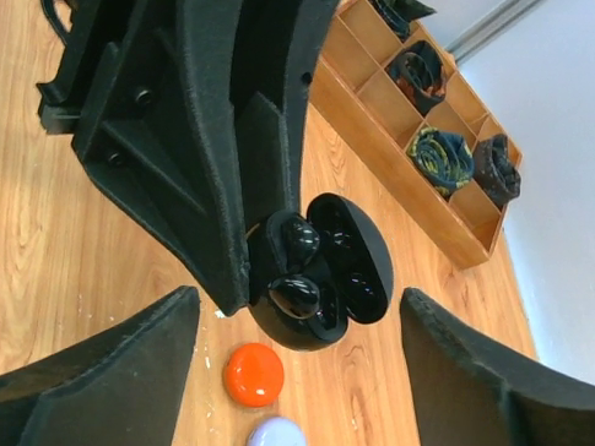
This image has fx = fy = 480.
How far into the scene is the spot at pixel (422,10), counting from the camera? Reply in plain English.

Measured from the camera, the spot at pixel (422,10) is 62.9 cm away.

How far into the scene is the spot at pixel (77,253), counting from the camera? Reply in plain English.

Measured from the camera, the spot at pixel (77,253) is 34.3 cm away.

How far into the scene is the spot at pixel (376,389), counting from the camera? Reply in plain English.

Measured from the camera, the spot at pixel (376,389) is 45.3 cm away.

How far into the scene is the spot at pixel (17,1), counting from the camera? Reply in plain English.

Measured from the camera, the spot at pixel (17,1) is 39.2 cm away.

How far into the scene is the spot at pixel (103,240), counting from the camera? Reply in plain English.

Measured from the camera, the spot at pixel (103,240) is 35.7 cm away.

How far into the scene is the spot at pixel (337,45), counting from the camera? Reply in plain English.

Measured from the camera, the spot at pixel (337,45) is 58.8 cm away.

